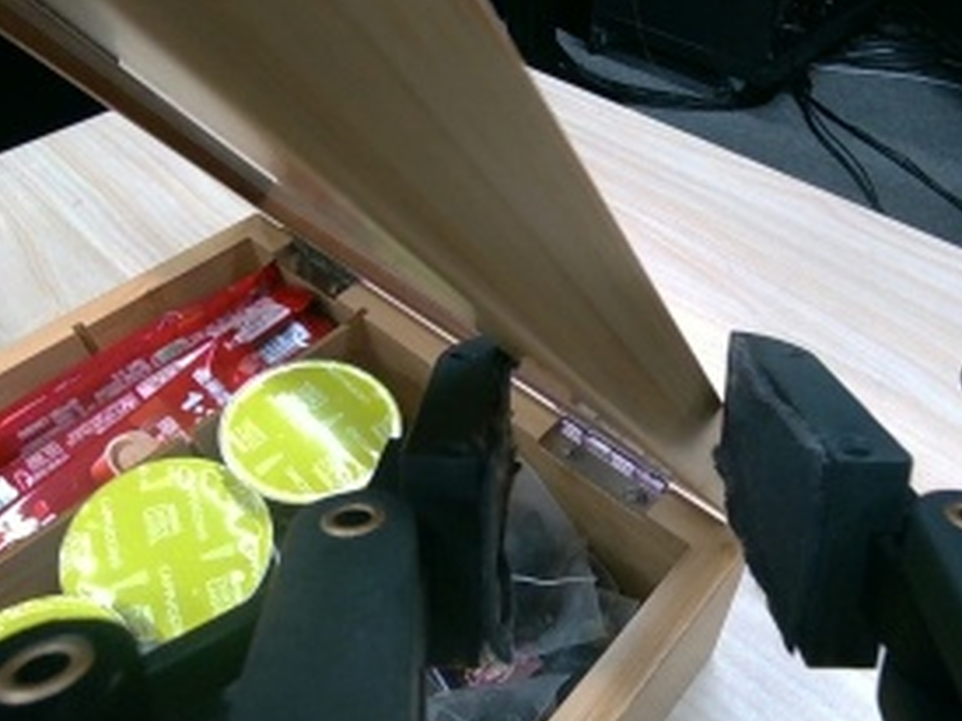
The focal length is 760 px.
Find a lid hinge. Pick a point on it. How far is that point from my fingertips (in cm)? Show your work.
Where the fingertips would meet: at (611, 386), depth ~ 11.2 cm
Lid hinge: at (582, 446), depth ~ 22.5 cm
Forward = object depth - fingertip depth = 22.5 - 11.2 = 11.3 cm
Right of the fingertips ~ 0.0 cm
Down from the fingertips ~ 2.4 cm
Distance = sqrt(forward**2 + right**2 + down**2) = sqrt(11.3**2 + 0.0**2 + 2.4**2) = 11.6 cm
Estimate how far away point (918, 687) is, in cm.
6.6
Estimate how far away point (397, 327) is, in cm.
25.9
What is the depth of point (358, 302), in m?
0.268
